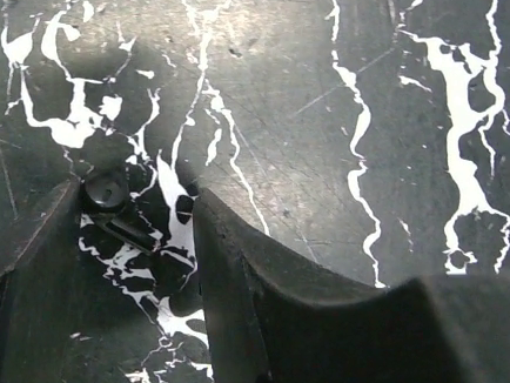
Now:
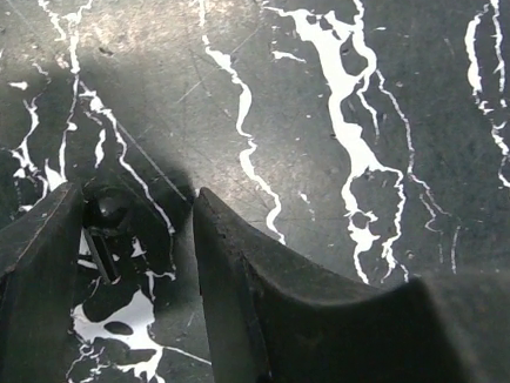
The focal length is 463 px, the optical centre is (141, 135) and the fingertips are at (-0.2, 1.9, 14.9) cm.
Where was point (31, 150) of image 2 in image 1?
[146, 139]
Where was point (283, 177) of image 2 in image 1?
[388, 204]
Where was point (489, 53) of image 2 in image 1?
out of view
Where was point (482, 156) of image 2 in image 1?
out of view
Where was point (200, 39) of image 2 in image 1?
[329, 53]
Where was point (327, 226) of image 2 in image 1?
[423, 259]
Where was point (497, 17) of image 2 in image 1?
out of view
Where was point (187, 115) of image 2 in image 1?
[303, 127]
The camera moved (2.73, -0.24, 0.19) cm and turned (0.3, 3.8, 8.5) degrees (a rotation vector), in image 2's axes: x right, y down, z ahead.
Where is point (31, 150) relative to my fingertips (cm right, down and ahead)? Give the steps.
In image 1: (146, 139)
Lens distortion: small
With the camera's turn undone = (146, 139) rotated by (-0.3, -3.8, -8.5) degrees = (116, 143)
Shift in x = 116 - 31 = 85 px
Pixels from centre = 116 - 141 = -25 px
Depth = (focal length × move right - pixels from centre × move ahead) / shift = (463 × 2.73 - (-25) × 0.19) / 85 = (1263.99 - (-4.75)) / 85 = 1268.74 / 85 = 14.9 cm
Right of the camera = (x - centre x) × depth / focal length = (31 - 141) × 14.9 / 463 = -3.5 cm
Down from the camera = (y - centre y) × depth / focal length = (150 - 135) × 14.9 / 463 = 0.5 cm
From the fingertips = (right, down, depth) - fingertips = (-3.5, 0.5, 14.9) - (-0.2, 1.9, 14.9) = (-3.3, -1.4, 0.0) cm
Would the fingertips close on that exact spot? maybe
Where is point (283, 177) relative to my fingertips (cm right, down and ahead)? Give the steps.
In image 1: (388, 204)
Lens distortion: small
With the camera's turn undone = (388, 204) rotated by (-0.3, -3.8, -8.5) degrees = (357, 170)
Shift in x = 357 - 283 = 74 px
Pixels from centre = 357 - 141 = 216 px
Depth = (focal length × move right - pixels from centre × move ahead) / shift = (463 × 2.73 - 216 × 0.19) / 74 = (1263.99 - 41.04) / 74 = 1222.95 / 74 = 16.5 cm
Right of the camera = (x - centre x) × depth / focal length = (283 - 141) × 16.5 / 463 = 5.1 cm
Down from the camera = (y - centre y) × depth / focal length = (177 - 135) × 16.5 / 463 = 1.5 cm
From the fingertips = (right, down, depth) - fingertips = (5.1, 1.5, 16.5) - (-0.2, 1.9, 14.9) = (5.3, -0.4, 1.6) cm
Would the fingertips close on that exact spot? no
